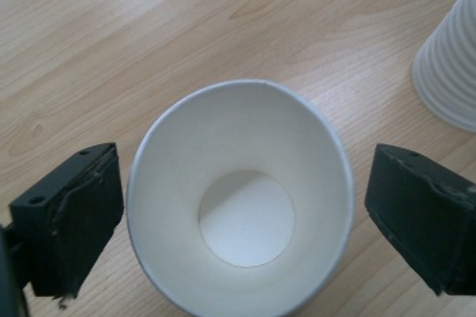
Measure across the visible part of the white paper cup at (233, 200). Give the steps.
True size ≈ 6.5 cm
Edges: (128, 200), (353, 200)
Apparent size = 353 - 128 = 225 px
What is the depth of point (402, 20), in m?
0.193
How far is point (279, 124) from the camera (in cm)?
11.7
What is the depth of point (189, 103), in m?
0.105
